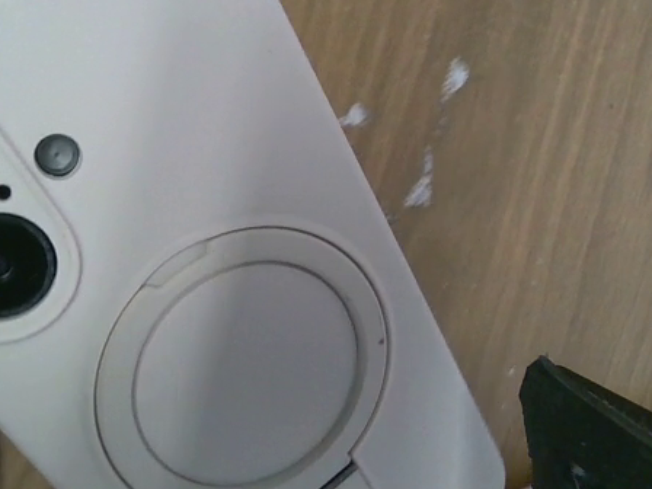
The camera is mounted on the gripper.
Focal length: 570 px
Query: What depth would a depth sensor at the camera report for the white case at <233, 379>? A rough figure will do.
Result: about 0.10 m
